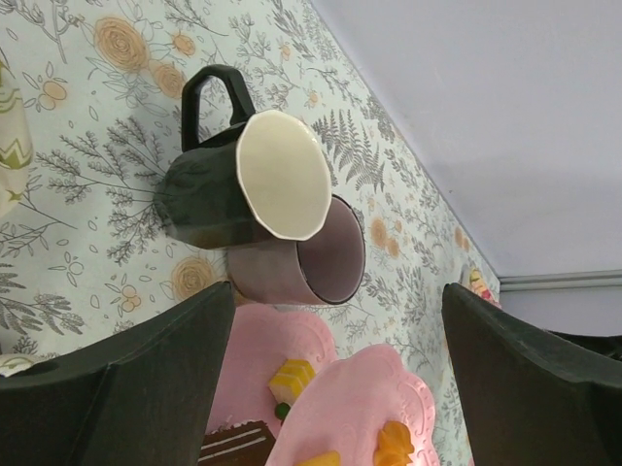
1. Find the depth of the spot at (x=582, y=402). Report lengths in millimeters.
60 millimeters, roughly.
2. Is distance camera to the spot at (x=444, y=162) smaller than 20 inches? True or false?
false
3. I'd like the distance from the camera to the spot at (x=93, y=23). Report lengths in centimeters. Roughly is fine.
Depth: 30 centimeters.
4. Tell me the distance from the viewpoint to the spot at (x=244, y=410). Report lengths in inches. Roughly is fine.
Close to 14 inches.
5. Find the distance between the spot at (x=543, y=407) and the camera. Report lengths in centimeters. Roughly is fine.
Somewhere near 7 centimeters.
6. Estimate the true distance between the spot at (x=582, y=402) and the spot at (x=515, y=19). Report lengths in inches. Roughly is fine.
I get 21 inches.
